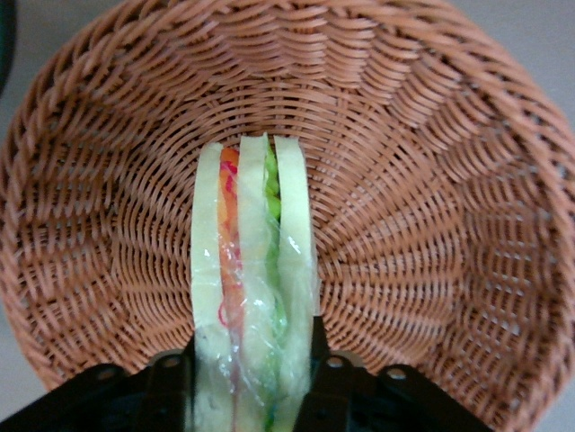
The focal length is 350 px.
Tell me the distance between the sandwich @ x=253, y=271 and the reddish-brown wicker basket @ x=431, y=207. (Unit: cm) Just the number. 11.0
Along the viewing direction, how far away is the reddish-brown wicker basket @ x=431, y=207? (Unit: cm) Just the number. 18.8
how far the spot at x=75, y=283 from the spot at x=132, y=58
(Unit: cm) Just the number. 13.8
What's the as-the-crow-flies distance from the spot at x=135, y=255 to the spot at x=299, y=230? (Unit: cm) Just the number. 12.9
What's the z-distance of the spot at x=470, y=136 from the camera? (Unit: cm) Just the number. 15.7
